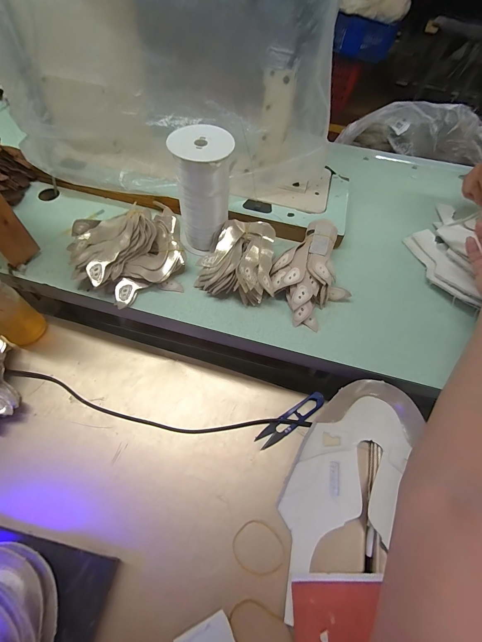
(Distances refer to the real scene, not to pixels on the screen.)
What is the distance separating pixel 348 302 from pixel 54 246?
0.454 metres

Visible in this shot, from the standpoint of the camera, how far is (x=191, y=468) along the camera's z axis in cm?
33.5

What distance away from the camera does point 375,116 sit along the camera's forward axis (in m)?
0.785

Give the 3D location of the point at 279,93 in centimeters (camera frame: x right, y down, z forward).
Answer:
(5.8, -34.1, 43.5)

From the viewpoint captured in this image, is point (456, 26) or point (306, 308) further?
point (456, 26)

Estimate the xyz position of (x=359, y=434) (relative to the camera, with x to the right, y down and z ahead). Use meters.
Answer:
(0.145, 0.139, 0.355)

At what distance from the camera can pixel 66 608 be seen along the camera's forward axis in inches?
10.18

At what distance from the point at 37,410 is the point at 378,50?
2528 millimetres

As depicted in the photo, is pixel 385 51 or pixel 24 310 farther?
pixel 385 51

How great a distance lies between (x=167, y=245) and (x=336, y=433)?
1.102ft

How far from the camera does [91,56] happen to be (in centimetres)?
42.9

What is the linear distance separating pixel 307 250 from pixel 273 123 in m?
0.227

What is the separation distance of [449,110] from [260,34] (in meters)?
0.622

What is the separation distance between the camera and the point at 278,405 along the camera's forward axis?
374mm

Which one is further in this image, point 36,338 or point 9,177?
point 9,177

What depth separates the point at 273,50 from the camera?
0.398 meters

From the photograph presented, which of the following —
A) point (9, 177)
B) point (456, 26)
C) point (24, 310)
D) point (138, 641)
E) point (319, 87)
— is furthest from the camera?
point (456, 26)

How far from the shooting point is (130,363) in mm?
397

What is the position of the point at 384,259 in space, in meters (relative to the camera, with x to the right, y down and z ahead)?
(0.231, -0.099, 0.469)

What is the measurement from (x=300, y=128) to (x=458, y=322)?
1.224 feet

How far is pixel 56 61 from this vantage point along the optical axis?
1.394ft

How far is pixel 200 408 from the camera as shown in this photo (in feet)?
1.219

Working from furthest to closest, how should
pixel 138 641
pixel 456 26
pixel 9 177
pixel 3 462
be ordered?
pixel 456 26
pixel 9 177
pixel 3 462
pixel 138 641
